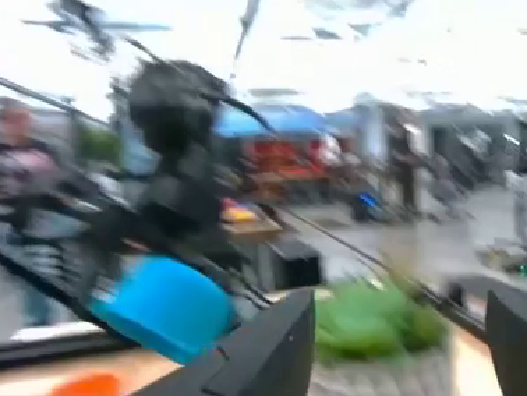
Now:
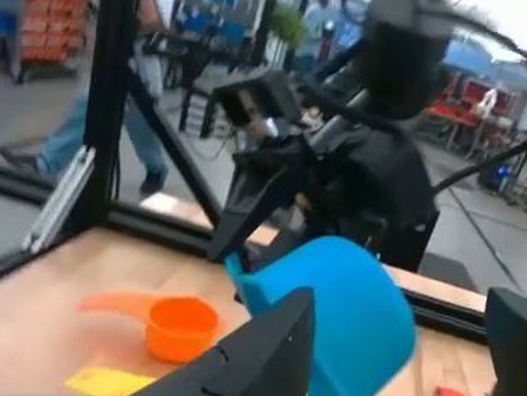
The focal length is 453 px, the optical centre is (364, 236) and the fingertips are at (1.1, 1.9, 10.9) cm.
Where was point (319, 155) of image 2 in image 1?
[137, 212]
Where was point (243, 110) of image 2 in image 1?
[58, 202]
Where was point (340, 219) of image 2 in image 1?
[173, 247]
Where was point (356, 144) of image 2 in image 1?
[152, 191]
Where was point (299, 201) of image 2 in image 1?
[133, 246]
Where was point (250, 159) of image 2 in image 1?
[81, 232]
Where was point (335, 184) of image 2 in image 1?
[155, 225]
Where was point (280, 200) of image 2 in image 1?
[112, 246]
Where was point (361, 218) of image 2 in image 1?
[188, 240]
